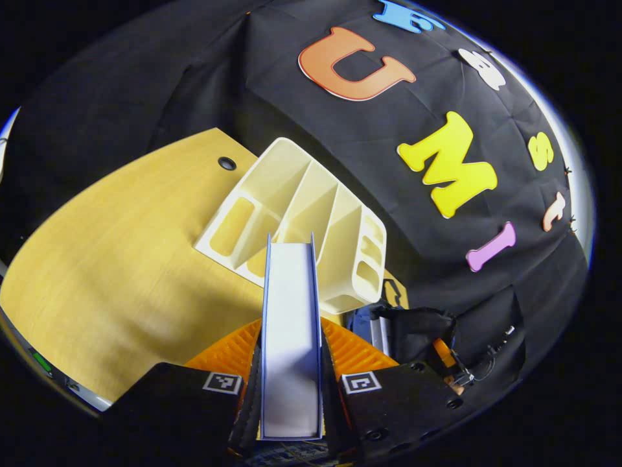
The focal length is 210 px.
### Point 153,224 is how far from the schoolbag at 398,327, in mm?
Going straight from the schoolbag at 398,327 to point 153,224 covers 636 millimetres.

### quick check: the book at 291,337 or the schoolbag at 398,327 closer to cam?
Of the schoolbag at 398,327 and the book at 291,337, the one nearer the lens is the book.

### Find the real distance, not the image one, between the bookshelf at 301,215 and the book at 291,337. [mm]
A string stretched from the bookshelf at 301,215 to the book at 291,337 would measure 390 millimetres.

